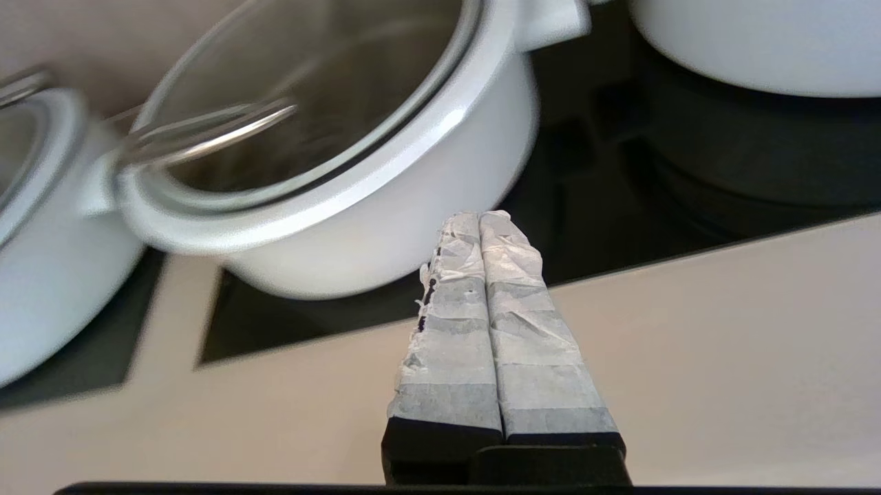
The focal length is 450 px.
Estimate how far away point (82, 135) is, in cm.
40.5
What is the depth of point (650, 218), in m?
0.304
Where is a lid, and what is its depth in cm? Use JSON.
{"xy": [310, 76], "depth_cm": 43.6}
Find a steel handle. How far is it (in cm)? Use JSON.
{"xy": [154, 150], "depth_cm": 33.5}
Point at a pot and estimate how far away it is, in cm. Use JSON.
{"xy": [322, 234], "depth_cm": 28.8}
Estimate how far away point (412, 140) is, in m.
0.256
